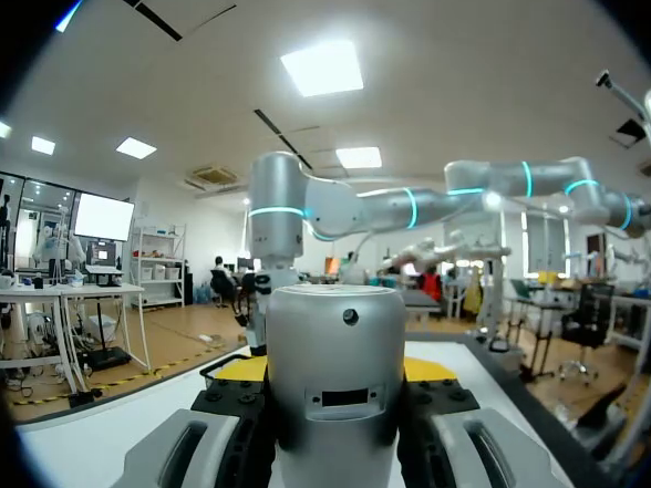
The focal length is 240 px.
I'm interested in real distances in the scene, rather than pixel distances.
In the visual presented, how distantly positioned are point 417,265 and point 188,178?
4373 mm

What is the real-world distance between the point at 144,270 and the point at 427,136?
4.97 metres

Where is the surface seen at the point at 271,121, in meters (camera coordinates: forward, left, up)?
(2.451, 0.646, 1.452)

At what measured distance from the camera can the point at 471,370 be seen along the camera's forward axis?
15.68 inches

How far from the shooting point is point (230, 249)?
5740 millimetres

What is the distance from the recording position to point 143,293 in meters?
3.41

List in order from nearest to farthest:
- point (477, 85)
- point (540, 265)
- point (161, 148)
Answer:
1. point (477, 85)
2. point (161, 148)
3. point (540, 265)

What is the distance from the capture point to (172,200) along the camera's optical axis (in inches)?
168.30

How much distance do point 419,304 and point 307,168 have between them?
3026mm

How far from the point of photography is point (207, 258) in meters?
5.14

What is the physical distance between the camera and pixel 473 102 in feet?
5.58

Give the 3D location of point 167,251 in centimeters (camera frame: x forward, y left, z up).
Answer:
(420.8, 338.5, -11.2)

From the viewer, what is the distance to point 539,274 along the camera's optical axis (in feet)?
10.21

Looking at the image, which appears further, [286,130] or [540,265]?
[540,265]

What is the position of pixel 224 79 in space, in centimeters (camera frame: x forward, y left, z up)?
(165.0, 97.0, 155.8)

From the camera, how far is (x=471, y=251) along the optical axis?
1640mm

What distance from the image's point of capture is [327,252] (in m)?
4.92

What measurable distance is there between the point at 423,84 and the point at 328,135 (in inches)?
55.89

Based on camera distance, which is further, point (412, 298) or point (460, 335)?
point (412, 298)

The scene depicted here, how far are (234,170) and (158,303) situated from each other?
9.310 ft

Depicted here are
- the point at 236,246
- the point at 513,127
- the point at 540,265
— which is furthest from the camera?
the point at 236,246

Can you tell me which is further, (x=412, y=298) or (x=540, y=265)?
(x=540, y=265)

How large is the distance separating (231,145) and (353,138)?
5.569 ft
